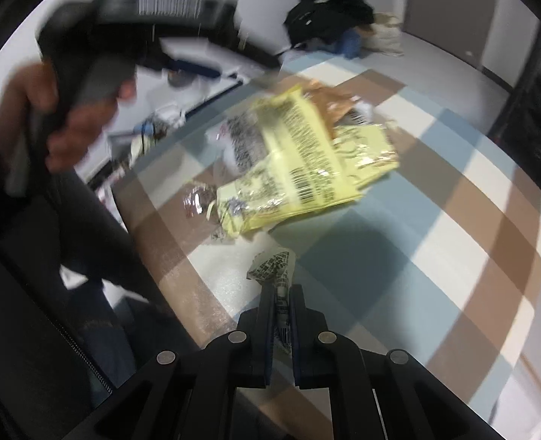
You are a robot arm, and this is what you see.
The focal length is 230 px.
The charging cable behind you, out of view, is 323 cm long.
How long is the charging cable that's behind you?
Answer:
The charging cable is 323 cm long.
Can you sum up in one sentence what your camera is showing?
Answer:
A dark gripper is held over a table with a checked covering, where several crumpled wrappers lie in a loose pile and one small scrap sits near the gripper's tips.
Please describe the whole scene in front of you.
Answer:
I'm looking down at a table covered in a blue, brown and white checked pattern, with crumpled yellow and other wrappers heaped on it. My dark gripper reaches in from the bottom, close to a small crumpled scrap. At the upper left, a blurry hand is holding a dark device, and there is clutter in the background beyond the table.
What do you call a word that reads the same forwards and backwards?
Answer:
A palindrome
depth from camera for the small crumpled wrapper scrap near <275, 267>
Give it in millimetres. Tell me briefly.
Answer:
It's roughly 131 mm from the lens.
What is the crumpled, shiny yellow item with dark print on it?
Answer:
A wrapper
